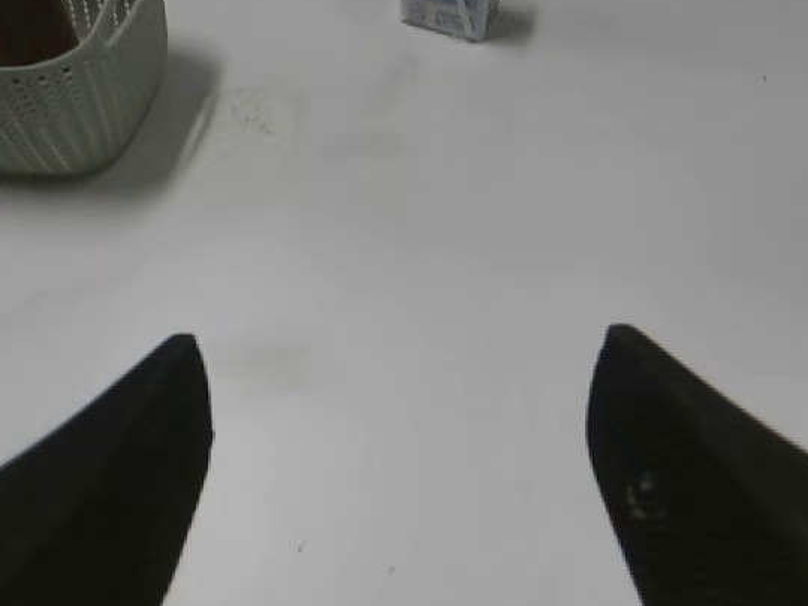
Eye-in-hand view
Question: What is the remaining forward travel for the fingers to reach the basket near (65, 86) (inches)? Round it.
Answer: About 10 in.

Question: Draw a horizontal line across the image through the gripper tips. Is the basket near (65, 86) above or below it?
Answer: In the image, the basket near (65, 86) is above the gripper tips.

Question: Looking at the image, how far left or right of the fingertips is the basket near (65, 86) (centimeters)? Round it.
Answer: Should be 16 cm to the left.

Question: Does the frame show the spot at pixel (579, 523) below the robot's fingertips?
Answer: Yes.

